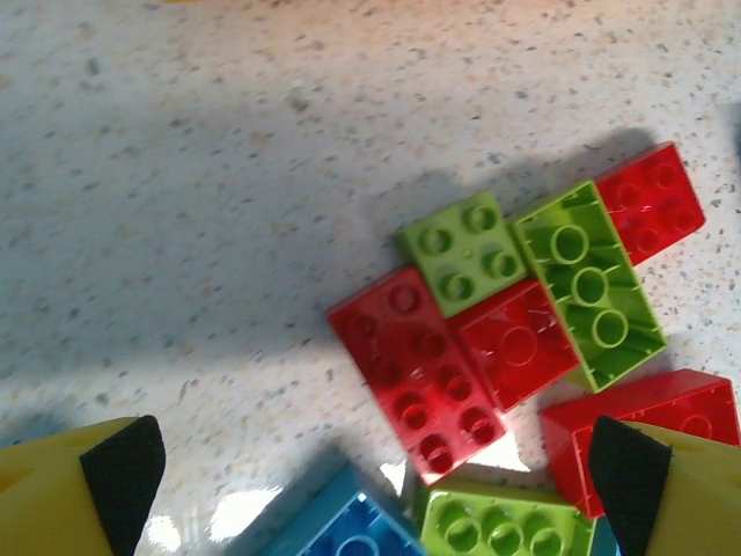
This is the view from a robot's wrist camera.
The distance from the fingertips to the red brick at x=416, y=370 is 1.9 inches.
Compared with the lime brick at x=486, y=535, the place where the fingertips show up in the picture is higher.
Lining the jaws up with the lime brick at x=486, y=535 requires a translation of 1.5 inches right and 3.0 inches down.
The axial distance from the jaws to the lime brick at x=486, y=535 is 1.2 inches.
